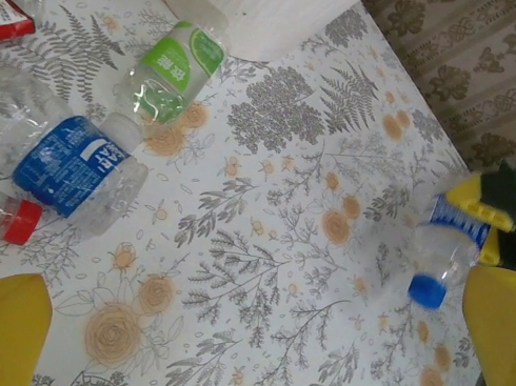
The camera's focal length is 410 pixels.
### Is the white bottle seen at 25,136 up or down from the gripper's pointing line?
It's down in the gripper's frame.

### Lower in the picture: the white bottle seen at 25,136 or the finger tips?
In the picture, the finger tips appear lower than the white bottle seen at 25,136.

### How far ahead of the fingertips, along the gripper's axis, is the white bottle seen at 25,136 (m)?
Approximately 0.168 m.

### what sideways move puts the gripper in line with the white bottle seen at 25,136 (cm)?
I'd say 14.4 cm to the left.

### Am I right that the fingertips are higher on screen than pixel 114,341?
Yes.

